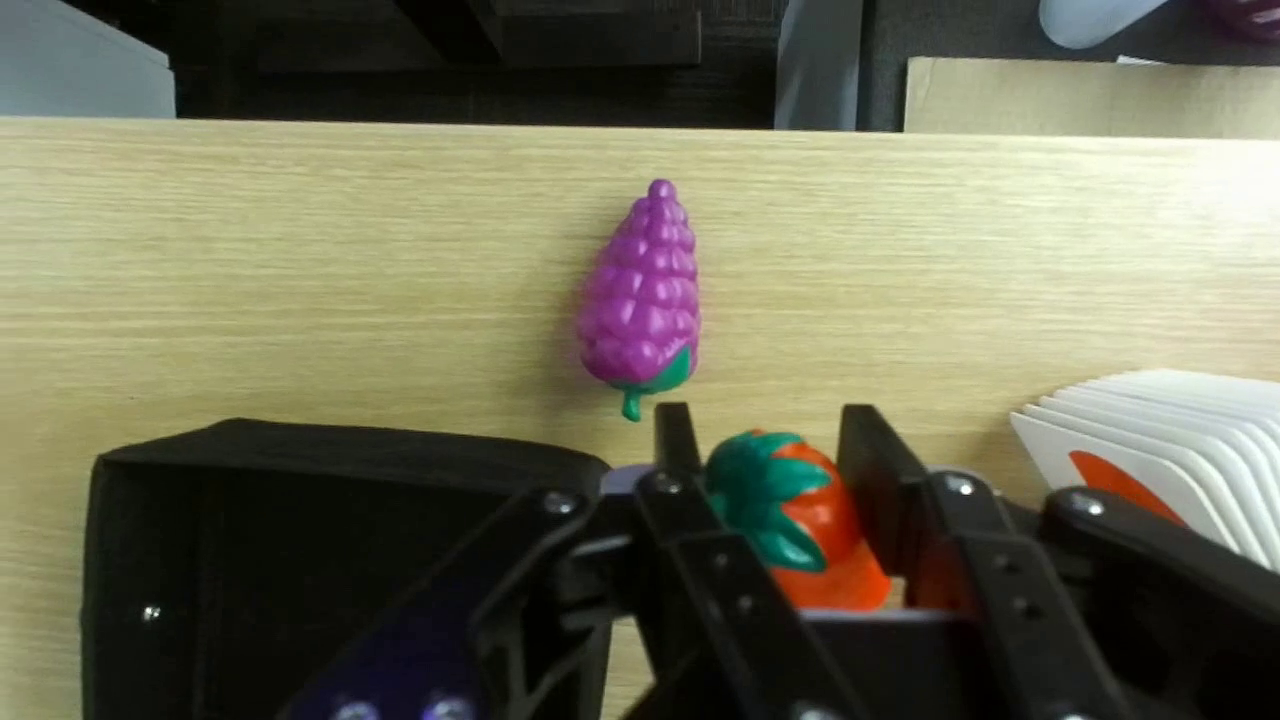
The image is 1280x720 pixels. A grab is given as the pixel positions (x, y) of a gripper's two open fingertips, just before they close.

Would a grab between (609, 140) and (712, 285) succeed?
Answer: No

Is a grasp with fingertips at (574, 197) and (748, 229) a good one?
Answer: Yes

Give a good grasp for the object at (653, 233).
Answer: [[558, 287], [730, 311]]

